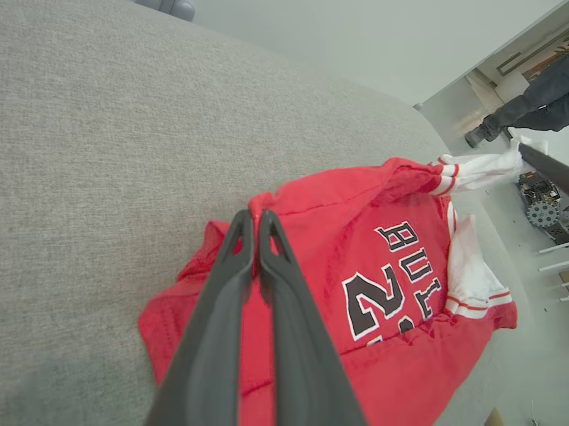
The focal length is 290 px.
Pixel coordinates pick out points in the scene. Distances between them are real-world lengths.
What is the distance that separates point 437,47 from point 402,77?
0.12 metres

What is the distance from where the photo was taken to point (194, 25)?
28.7cm

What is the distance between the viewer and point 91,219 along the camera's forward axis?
0.14 metres

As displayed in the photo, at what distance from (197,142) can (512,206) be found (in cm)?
273.9

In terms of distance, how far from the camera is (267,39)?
655mm

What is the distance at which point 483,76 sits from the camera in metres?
3.70

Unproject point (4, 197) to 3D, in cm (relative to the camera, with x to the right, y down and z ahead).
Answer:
(-13.2, -0.7, 11.8)

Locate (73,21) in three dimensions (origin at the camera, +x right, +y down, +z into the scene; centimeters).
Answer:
(-15.4, -14.2, 18.6)

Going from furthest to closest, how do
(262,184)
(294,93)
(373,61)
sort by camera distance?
(373,61) > (294,93) > (262,184)

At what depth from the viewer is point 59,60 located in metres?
0.16

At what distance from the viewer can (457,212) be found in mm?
471

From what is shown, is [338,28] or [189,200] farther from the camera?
[338,28]

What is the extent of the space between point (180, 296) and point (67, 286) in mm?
53

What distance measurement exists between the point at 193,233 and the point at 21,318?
0.09 meters

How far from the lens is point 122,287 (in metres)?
0.14

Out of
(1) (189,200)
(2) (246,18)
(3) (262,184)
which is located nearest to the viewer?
(1) (189,200)

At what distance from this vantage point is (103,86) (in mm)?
175

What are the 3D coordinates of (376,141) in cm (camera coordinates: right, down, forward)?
(11.9, -9.4, 39.5)

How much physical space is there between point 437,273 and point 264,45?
604mm

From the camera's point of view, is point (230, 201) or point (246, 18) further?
point (246, 18)

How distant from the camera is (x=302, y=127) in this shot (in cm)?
29.8

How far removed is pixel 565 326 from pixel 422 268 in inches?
88.24

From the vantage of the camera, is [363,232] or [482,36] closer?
[363,232]
